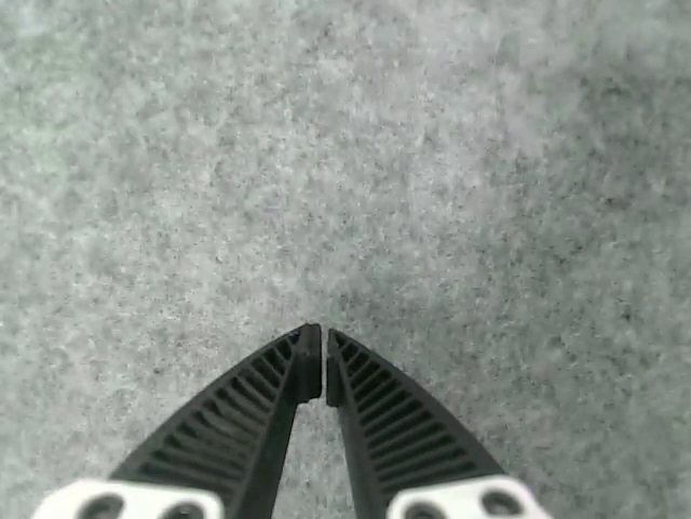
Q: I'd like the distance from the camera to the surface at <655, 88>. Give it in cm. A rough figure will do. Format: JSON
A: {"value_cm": 14}
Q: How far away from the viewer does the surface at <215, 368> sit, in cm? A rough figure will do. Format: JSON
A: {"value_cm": 14}
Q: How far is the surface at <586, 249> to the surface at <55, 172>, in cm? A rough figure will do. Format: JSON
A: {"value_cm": 15}
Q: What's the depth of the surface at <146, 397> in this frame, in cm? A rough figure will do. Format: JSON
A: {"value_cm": 14}
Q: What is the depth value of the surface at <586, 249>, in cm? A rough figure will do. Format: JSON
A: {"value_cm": 14}
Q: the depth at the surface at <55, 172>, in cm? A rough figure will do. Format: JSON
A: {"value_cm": 14}
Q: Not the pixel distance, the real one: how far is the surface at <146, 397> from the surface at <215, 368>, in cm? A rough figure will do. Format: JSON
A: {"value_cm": 2}
